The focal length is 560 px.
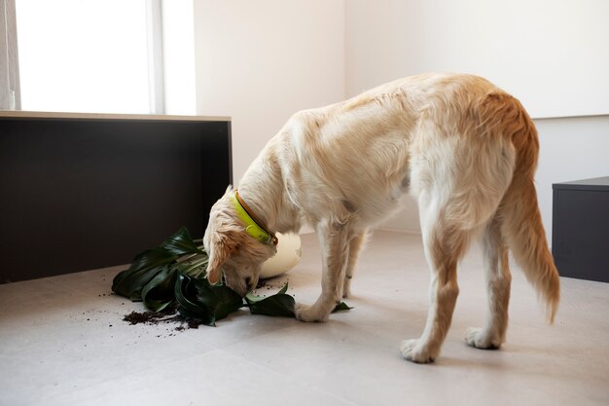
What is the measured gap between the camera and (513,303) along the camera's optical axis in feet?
9.67

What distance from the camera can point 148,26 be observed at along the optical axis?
15.6 ft

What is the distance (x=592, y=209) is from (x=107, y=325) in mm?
2848

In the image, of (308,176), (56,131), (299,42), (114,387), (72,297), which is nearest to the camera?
(114,387)

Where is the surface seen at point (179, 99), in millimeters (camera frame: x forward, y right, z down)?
(4750, -1067, -880)

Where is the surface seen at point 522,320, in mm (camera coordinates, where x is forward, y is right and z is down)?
(2645, 1038, 559)

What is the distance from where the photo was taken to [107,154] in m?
4.07

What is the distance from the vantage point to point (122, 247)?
4.17 meters

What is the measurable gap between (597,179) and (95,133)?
3537 millimetres

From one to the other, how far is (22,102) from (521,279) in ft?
12.0

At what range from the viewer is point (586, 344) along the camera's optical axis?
231 centimetres

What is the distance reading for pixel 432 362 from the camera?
2102 mm

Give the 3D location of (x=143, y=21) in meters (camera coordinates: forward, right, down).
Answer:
(4.73, -1.37, -1.54)

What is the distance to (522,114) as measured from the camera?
2.07 m

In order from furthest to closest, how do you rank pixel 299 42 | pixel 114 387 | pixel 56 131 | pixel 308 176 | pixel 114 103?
pixel 299 42 > pixel 114 103 > pixel 56 131 > pixel 308 176 > pixel 114 387

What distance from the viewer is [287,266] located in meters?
3.62

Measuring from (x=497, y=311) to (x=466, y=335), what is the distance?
0.20m

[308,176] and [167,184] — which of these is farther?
[167,184]

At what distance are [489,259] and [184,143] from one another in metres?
2.94

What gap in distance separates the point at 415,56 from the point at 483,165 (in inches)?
144

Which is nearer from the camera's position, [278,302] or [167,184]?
[278,302]

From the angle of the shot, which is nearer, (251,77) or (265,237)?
(265,237)

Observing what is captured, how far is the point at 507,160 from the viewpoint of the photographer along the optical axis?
2.00 m
